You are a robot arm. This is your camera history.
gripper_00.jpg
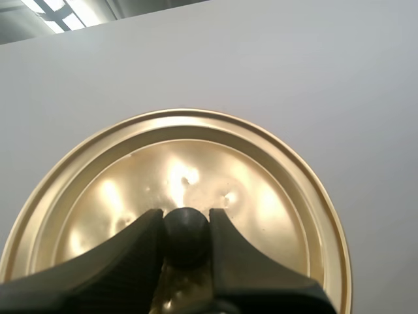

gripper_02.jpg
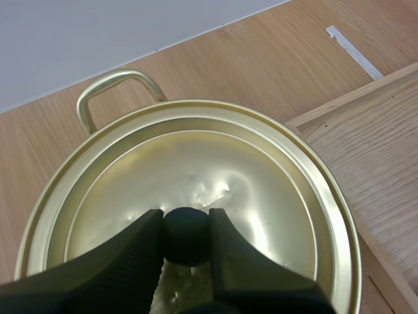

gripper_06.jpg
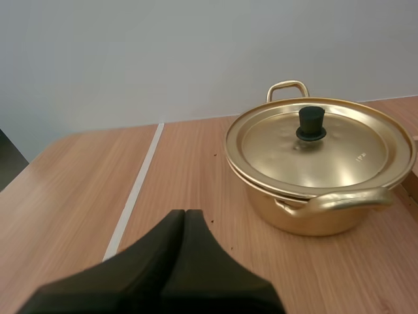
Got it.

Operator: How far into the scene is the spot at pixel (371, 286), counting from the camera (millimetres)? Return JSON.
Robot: {"answer_mm": 202}
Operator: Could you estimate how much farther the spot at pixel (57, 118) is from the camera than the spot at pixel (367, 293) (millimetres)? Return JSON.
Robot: {"answer_mm": 289}
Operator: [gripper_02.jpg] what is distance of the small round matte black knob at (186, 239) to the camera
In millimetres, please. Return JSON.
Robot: {"answer_mm": 111}
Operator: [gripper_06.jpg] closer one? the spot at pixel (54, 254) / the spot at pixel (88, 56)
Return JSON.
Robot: {"answer": "spot at pixel (54, 254)"}
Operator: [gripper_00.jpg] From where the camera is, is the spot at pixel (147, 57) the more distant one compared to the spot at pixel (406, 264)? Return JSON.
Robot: {"answer": true}
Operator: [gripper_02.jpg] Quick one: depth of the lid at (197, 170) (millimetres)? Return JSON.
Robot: {"answer_mm": 147}
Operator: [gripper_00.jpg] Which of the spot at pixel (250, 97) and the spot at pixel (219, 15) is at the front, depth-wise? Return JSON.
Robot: {"answer": "spot at pixel (250, 97)"}
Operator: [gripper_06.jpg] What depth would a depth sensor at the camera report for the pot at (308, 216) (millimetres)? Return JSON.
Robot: {"answer_mm": 192}
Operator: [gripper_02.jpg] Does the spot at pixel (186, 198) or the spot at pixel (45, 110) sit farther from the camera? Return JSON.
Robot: {"answer": "spot at pixel (45, 110)"}
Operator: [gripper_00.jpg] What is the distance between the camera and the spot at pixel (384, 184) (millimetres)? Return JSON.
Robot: {"answer_mm": 316}
